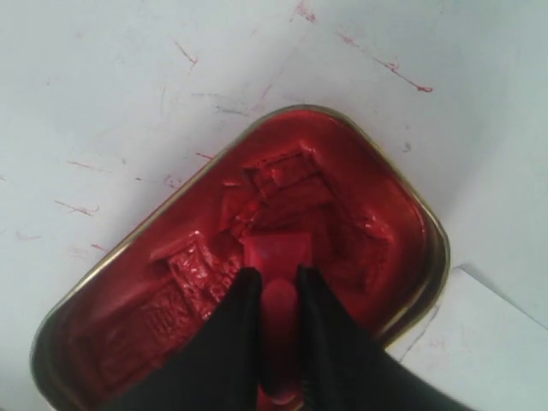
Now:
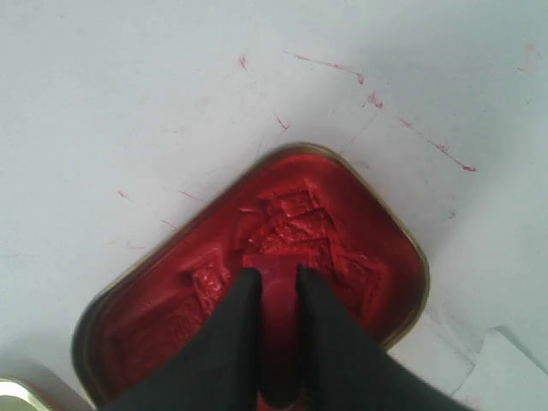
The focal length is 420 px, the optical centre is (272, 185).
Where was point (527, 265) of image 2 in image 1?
[492, 193]
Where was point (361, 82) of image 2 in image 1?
out of view
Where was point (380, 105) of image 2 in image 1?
[312, 18]
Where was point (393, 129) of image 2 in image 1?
[331, 48]
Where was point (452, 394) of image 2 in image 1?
[416, 340]
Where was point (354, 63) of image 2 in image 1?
out of view
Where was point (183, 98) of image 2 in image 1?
[48, 34]
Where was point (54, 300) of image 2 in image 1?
out of view
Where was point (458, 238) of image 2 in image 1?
[415, 173]
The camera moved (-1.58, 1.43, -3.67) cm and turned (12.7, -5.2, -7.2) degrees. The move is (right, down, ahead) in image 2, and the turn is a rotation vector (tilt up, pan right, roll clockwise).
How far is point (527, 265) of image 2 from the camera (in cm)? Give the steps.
Same point in image 1: (492, 193)
Lens distortion: small
With the camera's turn undone = (492, 193) rotated by (-12.7, 5.2, 7.2) degrees = (544, 324)
Shift in y = 324 - 265 = 59 px
Pixels from centre = 324 - 185 = 139 px
Depth = (focal length * move down - pixels from centre * move ahead) / shift = (420 * 1.43 - 139 * (-3.67)) / 59 = (600.6 - (-510.13)) / 59 = 1110.73 / 59 = 18.8 cm
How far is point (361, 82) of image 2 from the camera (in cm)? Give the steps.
Same point in image 1: out of view, so can't triangulate
Depth by eye ≈ 19.2 cm
